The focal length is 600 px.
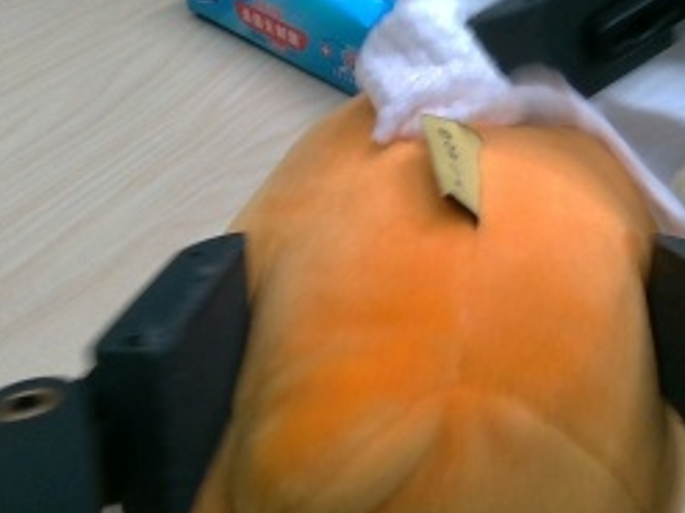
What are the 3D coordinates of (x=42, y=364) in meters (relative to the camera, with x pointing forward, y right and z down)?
(0.214, -0.101, 0.036)

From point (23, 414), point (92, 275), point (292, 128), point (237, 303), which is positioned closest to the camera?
point (23, 414)

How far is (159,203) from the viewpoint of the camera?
26.9 cm

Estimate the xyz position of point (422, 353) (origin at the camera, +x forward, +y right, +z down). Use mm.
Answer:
(79, 11, 13)

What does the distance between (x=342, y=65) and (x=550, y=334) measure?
0.830 feet

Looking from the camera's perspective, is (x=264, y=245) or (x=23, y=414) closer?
(x=23, y=414)

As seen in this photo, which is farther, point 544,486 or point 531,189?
point 531,189

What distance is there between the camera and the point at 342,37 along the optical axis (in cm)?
29.5

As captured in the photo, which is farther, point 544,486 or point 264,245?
point 264,245

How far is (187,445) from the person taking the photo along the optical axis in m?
0.07

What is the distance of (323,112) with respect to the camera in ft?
1.03

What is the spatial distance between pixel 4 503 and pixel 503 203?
79 mm

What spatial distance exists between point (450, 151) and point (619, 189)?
0.117 ft

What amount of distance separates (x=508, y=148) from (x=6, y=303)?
0.661ft

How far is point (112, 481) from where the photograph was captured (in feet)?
0.24

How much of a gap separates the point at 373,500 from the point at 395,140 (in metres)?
0.07

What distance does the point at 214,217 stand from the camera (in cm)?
26.1

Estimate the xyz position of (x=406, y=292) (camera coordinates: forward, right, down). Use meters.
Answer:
(0.091, 0.010, 0.005)

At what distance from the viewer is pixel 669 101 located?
0.361 ft

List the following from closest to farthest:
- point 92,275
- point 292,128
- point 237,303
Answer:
point 237,303 < point 92,275 < point 292,128

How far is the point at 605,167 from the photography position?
11.3cm

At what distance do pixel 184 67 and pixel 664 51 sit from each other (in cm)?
29.0

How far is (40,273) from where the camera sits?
0.799 ft
